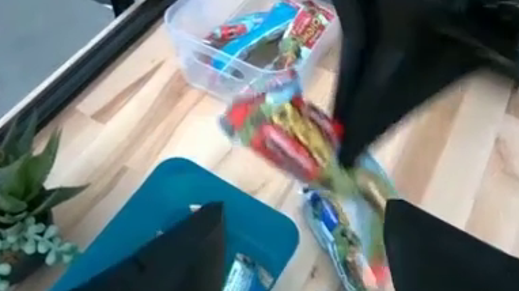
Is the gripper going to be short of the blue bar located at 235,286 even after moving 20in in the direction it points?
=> no
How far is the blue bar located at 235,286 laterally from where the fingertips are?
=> From here, 0.035m left.
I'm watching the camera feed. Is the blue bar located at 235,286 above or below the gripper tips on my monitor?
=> The blue bar located at 235,286 appears below the gripper tips in the photo.
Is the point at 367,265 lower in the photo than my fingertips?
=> Yes.
